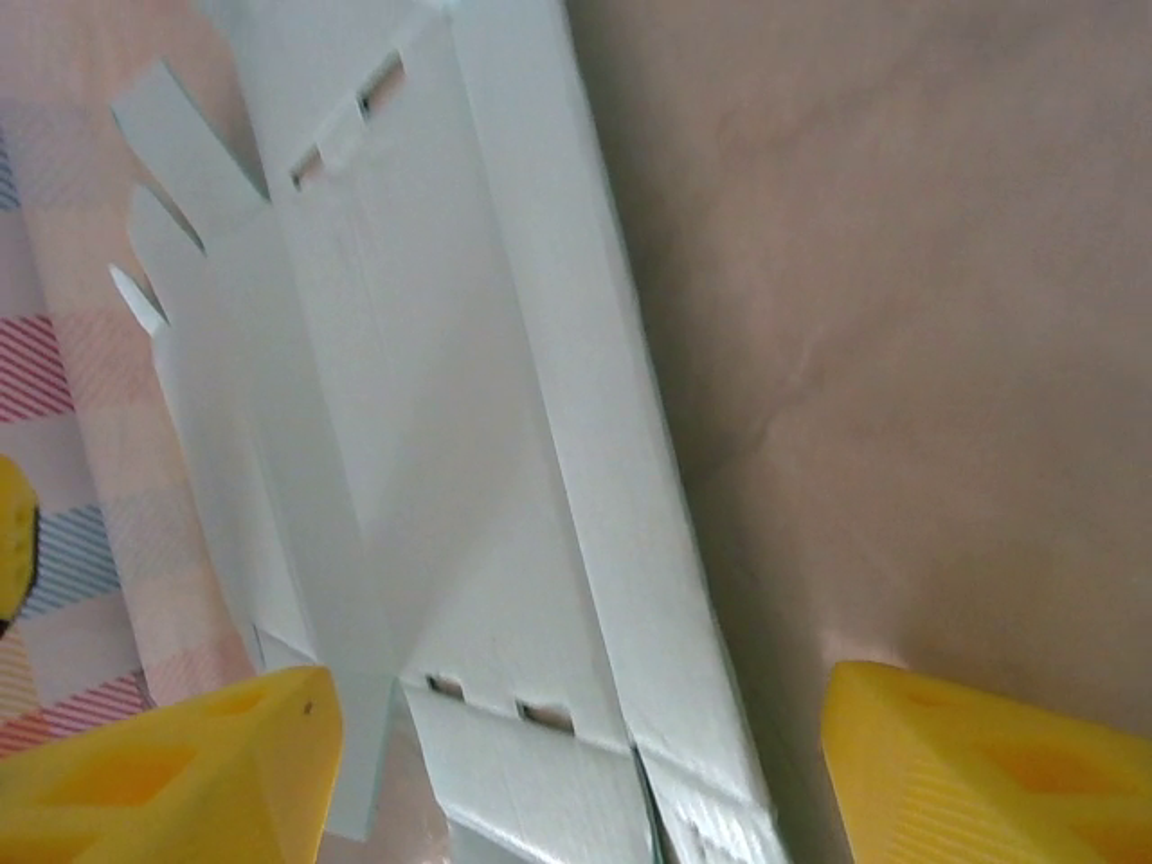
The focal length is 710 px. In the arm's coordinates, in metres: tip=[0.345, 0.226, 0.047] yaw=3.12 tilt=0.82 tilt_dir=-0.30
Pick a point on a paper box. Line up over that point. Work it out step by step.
Paper box: pixel (450, 450)
Where the gripper would land: (722, 612)
Offset right in the image ≈ -0.078 m
Offset up in the image ≈ 0.011 m
Image right, in the arm's axes = (cos(yaw), sin(yaw)) = (cos(3.12), sin(3.12)) = (-1.000, 0.022)
Image up, in the arm's axes = (-sin(yaw), cos(yaw)) = (-0.022, -1.000)
Move = offset right · image right + offset up · image up = -0.078 · (-1.000, 0.022) + 0.011 · (-0.022, -1.000) = (0.078, -0.013) m
New position = tip + move = (0.345, 0.226) + (0.078, -0.013) = (0.423, 0.213) m
Length of the move = √(0.078² + (-0.013)²) = 0.079 m
Lined up before the move (within 0.02 m)? 0.079 ≥ 0.02, so no
